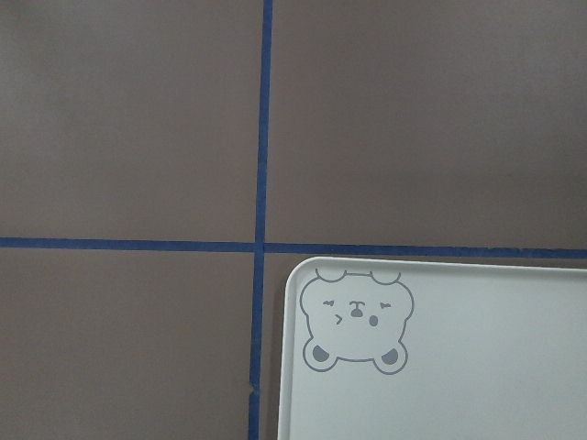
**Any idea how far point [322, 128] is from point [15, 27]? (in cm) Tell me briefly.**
roughly 34.8 centimetres

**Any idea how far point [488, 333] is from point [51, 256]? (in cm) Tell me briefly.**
roughly 44.1 centimetres

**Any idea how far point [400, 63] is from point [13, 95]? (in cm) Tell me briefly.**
roughly 41.2 centimetres

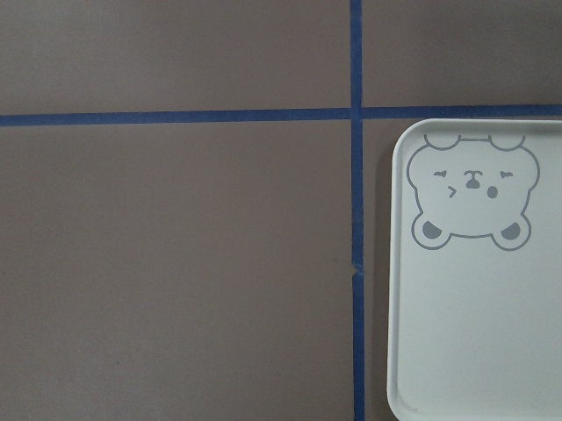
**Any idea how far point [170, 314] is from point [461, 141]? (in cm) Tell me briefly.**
roughly 29.5 centimetres

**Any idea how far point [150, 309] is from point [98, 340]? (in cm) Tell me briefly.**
roughly 5.6 centimetres

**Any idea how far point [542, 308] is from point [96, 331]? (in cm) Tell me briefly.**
roughly 39.3 centimetres

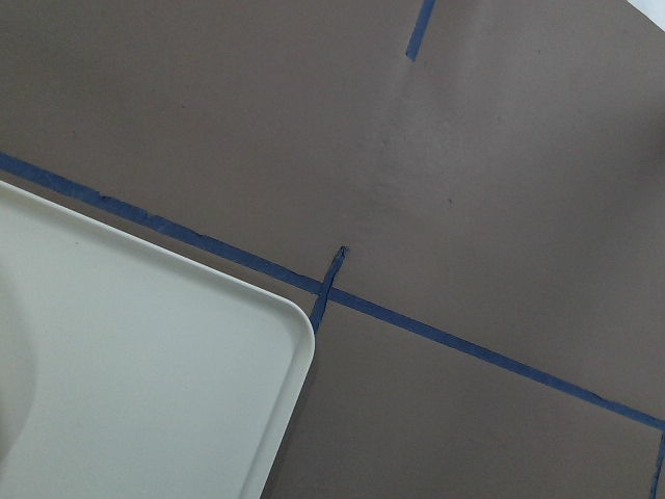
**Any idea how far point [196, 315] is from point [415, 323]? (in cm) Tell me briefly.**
roughly 17.1 centimetres

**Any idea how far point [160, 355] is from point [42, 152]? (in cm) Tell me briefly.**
roughly 14.8 centimetres

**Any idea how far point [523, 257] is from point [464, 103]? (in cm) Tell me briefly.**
roughly 14.6 centimetres

